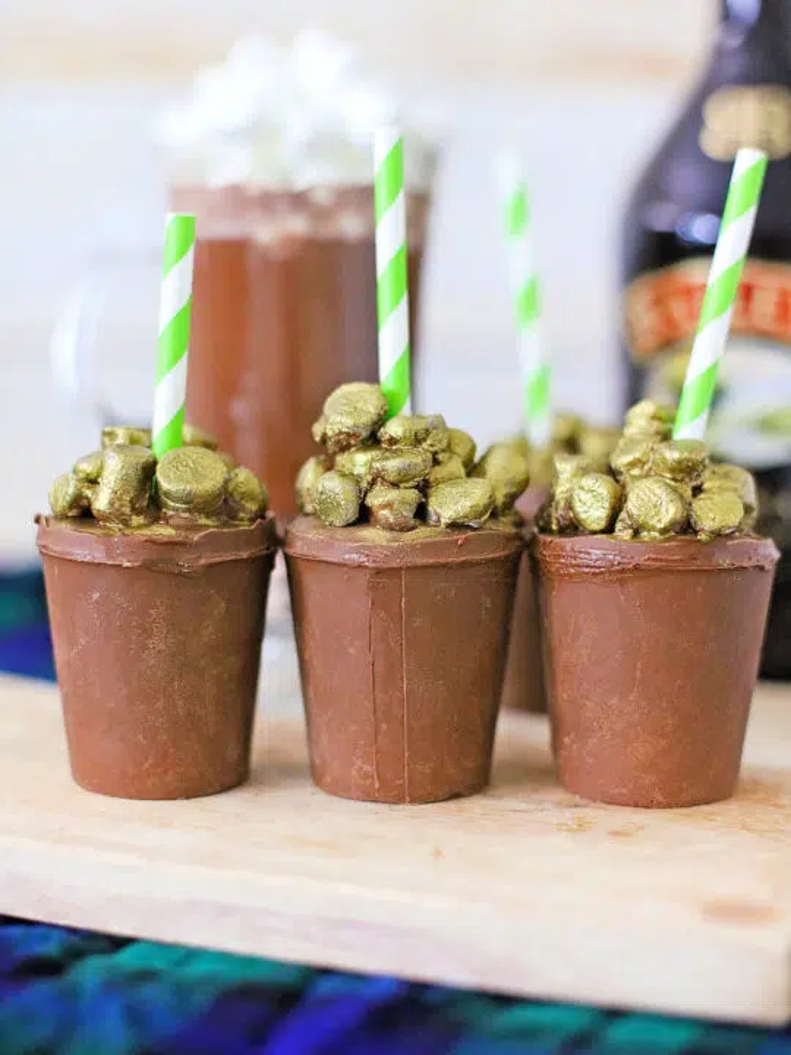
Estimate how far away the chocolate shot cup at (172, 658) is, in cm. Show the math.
Endpoints: (156, 529), (156, 800)
True span ≈ 5.6 cm
Span in pixels = 800 - 529 = 271 px
Focal length ≈ 1500 px
Depth = focal length × true span / span in pixels = 1500 × 5.6 / 271 = 31.0 cm
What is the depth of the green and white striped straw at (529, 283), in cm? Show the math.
Endpoints: (512, 156), (541, 446)
True span ≈ 7.8 cm
Span in pixels = √((541 - 512)² + (446 - 156)²) = 291 px
Depth = focal length × true span / span in pixels = 1500 × 7.8 / 291 = 40.2 cm
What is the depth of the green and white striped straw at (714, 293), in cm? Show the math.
Endpoints: (755, 149), (687, 441)
True span ≈ 6.3 cm
Span in pixels = √((755 - 687)² + (441 - 149)²) = 300 px
Depth = focal length × true span / span in pixels = 1500 × 6.3 / 300 = 31.5 cm
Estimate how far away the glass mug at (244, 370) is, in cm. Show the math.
Endpoints: (68, 339), (416, 339)
True span ≈ 10.0 cm
Span in pixels = 416 - 68 = 348 px
Depth = focal length × true span / span in pixels = 1500 × 10.0 / 348 = 43.1 cm
